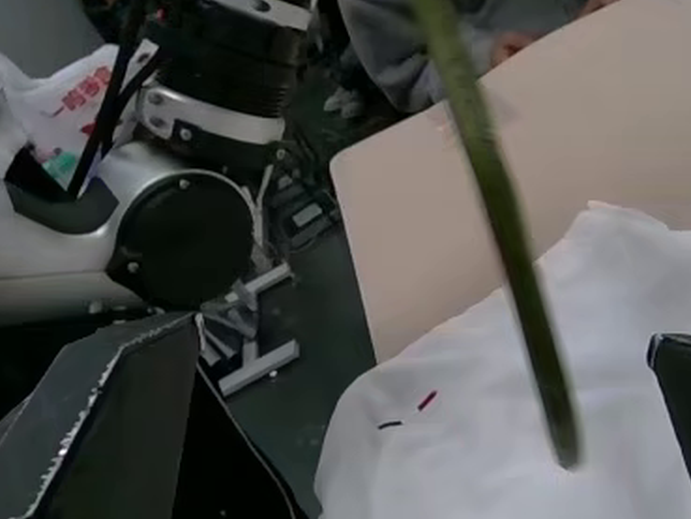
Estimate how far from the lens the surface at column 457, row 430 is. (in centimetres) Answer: 34.8 centimetres.
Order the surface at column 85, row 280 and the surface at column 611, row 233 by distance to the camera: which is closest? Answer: The surface at column 85, row 280.
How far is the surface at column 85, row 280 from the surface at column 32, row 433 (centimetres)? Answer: 25.2 centimetres.
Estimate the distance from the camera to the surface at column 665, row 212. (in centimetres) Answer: 39.5 centimetres.
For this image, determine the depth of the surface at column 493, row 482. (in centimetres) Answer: 31.3 centimetres.
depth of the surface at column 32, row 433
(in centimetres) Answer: 6.5 centimetres.
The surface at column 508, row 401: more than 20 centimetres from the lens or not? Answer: Yep.
